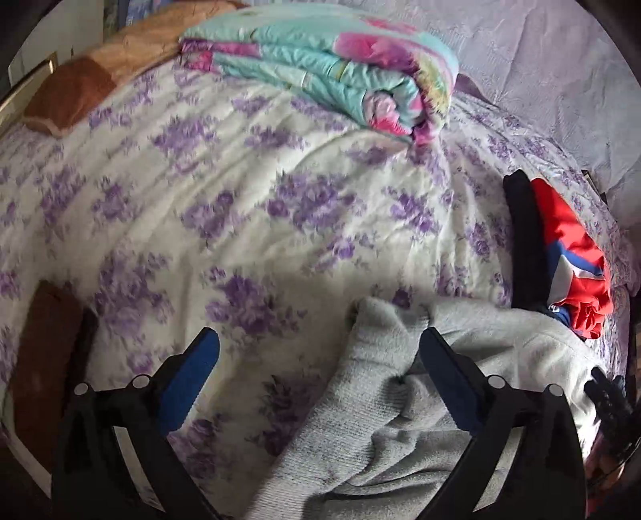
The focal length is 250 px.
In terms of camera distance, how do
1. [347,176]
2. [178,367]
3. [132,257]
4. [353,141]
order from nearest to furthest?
[178,367]
[132,257]
[347,176]
[353,141]

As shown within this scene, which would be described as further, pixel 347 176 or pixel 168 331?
pixel 347 176

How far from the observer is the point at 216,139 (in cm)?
20.4

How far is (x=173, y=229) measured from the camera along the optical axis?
0.161 meters

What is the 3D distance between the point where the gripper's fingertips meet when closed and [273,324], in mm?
32

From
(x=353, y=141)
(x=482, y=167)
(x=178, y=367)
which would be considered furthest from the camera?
(x=482, y=167)

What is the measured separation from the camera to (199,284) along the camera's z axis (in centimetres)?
14.8

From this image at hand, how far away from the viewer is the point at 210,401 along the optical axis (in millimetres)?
117

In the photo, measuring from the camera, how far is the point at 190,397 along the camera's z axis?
0.074 metres

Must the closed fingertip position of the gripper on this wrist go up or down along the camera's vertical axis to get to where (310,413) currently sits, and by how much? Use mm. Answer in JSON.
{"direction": "down", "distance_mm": 39}

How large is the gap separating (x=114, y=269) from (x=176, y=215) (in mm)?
65

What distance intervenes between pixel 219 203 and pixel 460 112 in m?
0.525

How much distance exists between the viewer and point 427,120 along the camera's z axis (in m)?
0.236

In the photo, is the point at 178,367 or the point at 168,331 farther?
the point at 168,331

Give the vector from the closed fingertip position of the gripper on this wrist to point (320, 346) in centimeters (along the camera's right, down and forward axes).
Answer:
(0.1, 1.6, 1.2)

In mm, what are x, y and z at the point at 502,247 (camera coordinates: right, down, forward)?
(231, -19, 247)

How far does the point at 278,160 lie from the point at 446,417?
0.778ft

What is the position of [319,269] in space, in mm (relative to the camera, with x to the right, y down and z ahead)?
(1, 5, 165)

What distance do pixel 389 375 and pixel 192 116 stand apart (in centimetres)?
30.0

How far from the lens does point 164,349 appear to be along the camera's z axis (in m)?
0.125

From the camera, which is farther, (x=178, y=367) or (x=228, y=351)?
(x=228, y=351)

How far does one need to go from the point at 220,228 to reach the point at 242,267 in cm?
3.7

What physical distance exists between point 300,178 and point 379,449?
0.206 metres

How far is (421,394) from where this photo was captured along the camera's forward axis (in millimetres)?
107

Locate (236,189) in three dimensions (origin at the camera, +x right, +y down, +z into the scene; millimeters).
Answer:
(-66, -59, 185)

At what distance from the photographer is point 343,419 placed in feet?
0.332

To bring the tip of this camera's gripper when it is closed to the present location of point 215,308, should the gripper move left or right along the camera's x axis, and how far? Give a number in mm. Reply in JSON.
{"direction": "left", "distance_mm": 65}
